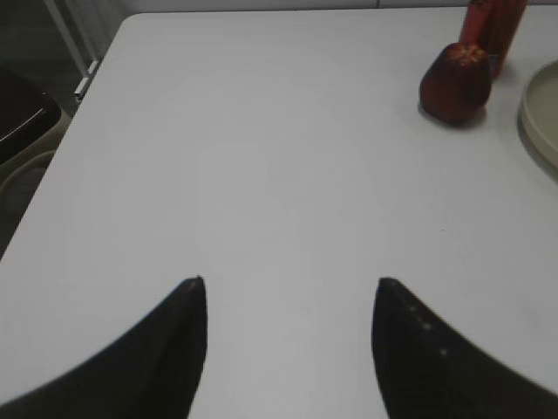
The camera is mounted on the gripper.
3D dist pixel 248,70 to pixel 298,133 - 5.5 in
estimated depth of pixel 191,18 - 25.8 in
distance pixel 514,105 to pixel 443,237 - 8.8 in
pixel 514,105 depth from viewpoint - 19.9 in
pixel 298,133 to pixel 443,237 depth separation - 3.7 in
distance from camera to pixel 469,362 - 3.0 in
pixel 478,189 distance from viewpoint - 16.8 in
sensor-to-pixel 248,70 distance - 22.3 in
